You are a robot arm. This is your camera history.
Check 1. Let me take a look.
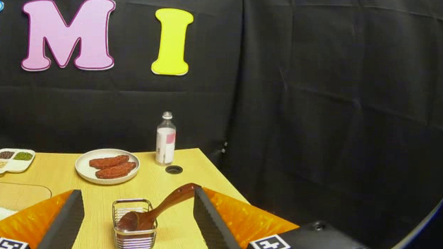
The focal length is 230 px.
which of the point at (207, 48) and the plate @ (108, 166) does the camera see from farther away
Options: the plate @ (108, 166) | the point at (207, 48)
the point at (207, 48)
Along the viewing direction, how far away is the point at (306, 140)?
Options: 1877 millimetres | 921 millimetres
921 millimetres
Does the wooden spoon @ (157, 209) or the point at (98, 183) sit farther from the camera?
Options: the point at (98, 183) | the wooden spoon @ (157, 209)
the point at (98, 183)
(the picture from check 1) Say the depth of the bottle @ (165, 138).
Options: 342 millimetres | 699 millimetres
699 millimetres
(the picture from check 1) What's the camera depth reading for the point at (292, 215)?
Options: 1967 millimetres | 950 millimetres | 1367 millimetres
950 millimetres
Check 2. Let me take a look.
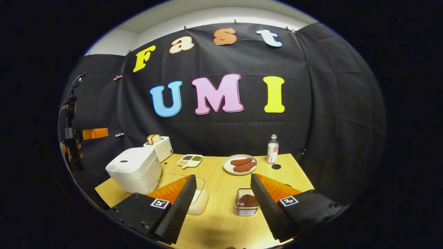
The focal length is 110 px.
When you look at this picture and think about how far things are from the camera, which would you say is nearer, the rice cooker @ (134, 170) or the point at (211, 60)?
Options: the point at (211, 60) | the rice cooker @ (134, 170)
the rice cooker @ (134, 170)
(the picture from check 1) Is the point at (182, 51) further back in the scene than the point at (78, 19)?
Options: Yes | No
Yes
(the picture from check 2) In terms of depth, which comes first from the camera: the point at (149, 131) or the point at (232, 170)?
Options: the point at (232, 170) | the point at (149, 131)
the point at (232, 170)
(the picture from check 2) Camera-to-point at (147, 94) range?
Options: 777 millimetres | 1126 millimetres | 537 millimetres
777 millimetres
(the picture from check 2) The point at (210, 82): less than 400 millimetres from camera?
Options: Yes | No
No
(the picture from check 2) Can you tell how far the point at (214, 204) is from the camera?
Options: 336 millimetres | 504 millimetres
336 millimetres
